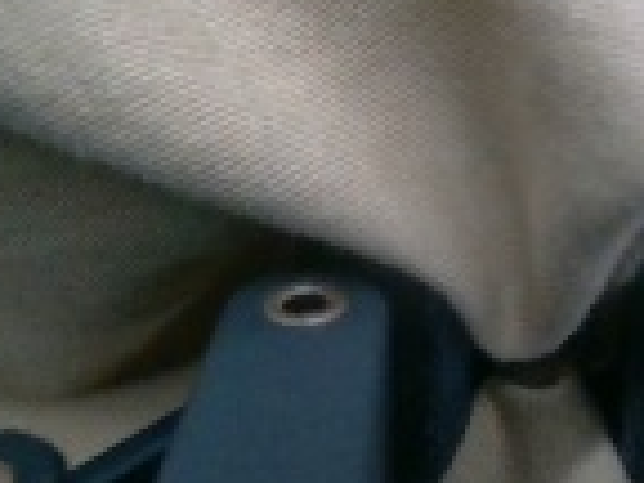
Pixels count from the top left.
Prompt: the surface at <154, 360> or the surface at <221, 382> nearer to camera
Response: The surface at <221, 382>

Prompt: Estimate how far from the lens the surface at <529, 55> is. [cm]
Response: ~8.0 centimeters

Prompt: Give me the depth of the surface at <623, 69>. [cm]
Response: ~7.6 centimeters

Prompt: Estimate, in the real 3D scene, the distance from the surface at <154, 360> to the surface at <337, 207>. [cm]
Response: ~3.1 centimeters

